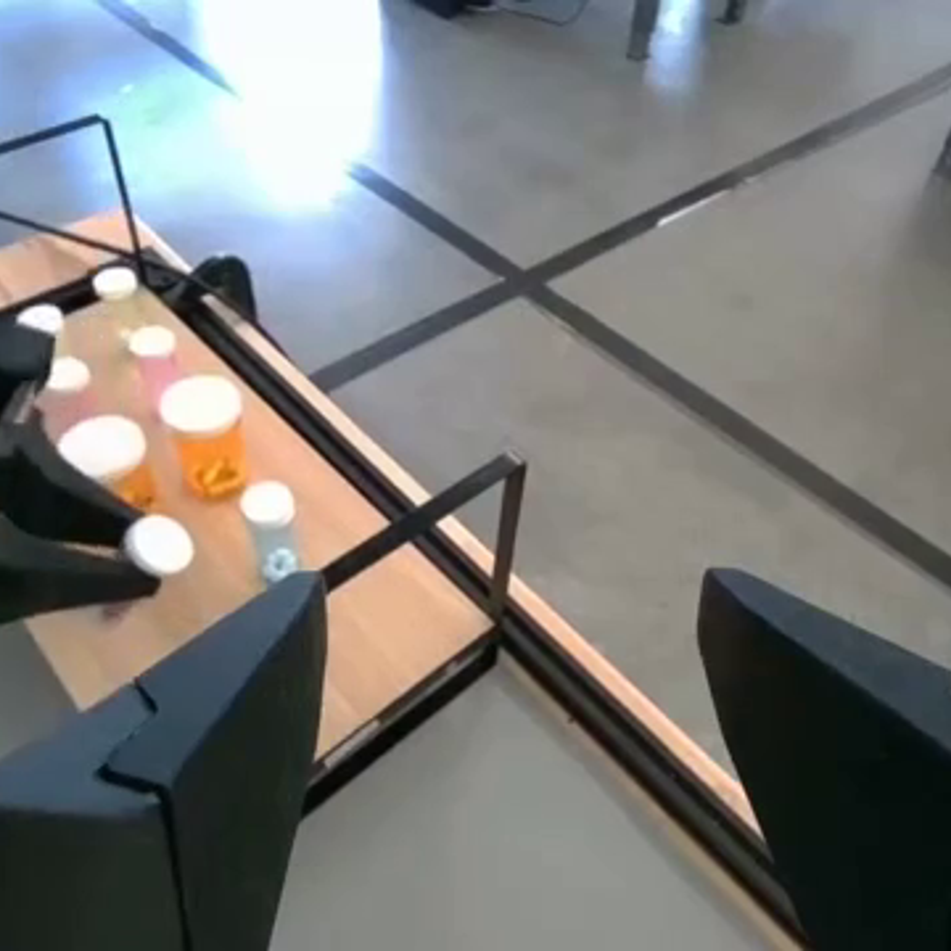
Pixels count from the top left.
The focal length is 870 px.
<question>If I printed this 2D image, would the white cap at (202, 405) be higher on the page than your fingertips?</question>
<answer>yes</answer>
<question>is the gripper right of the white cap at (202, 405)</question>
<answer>yes</answer>
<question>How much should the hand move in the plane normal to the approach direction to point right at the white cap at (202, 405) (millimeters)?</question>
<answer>left 154 millimeters / down 77 millimeters</answer>
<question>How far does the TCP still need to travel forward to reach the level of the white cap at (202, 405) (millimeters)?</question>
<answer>375 millimeters</answer>
